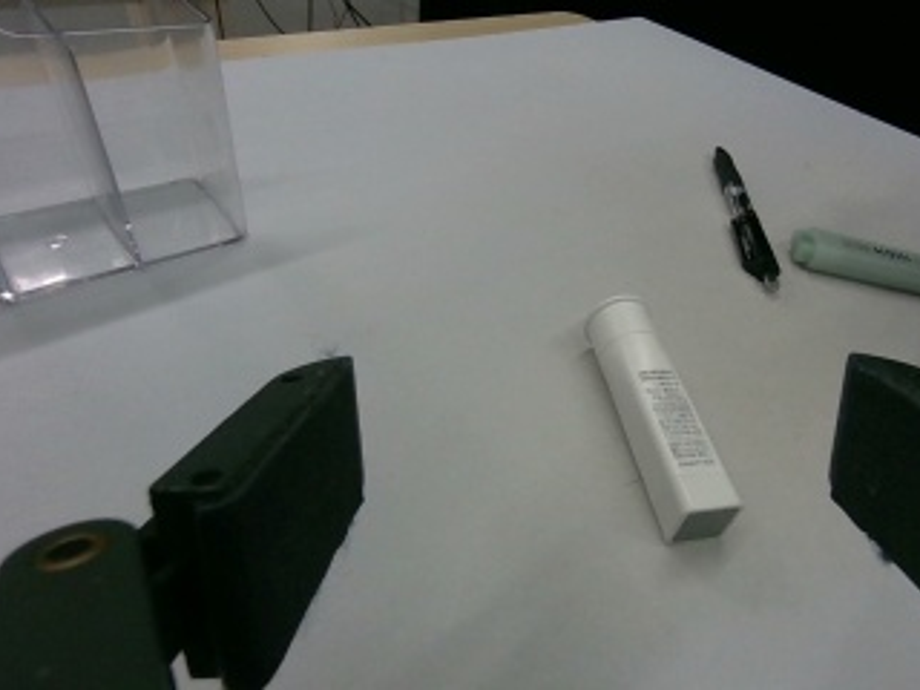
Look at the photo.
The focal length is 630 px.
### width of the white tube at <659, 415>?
0.9 inches

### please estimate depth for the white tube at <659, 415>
7.7 inches

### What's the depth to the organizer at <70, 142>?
7.9 inches

